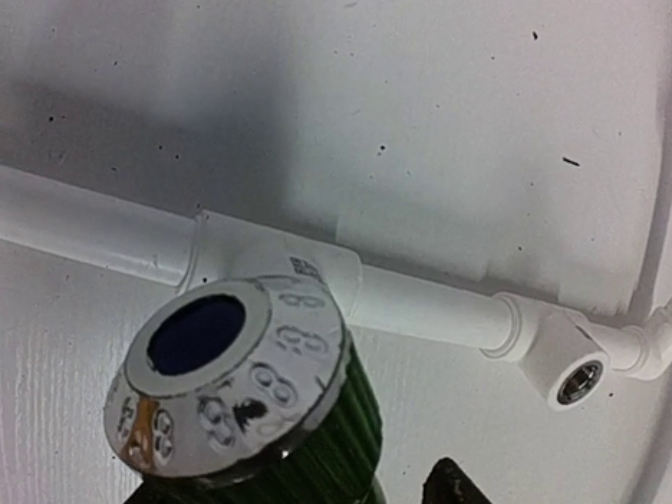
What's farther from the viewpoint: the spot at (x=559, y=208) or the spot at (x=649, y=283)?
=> the spot at (x=649, y=283)
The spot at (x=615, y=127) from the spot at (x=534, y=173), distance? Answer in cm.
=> 9cm
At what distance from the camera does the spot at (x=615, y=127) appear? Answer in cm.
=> 28cm
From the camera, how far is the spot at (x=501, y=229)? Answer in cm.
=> 25cm
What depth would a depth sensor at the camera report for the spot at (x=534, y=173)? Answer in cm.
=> 25cm
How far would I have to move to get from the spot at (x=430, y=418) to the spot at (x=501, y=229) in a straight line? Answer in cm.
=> 11cm
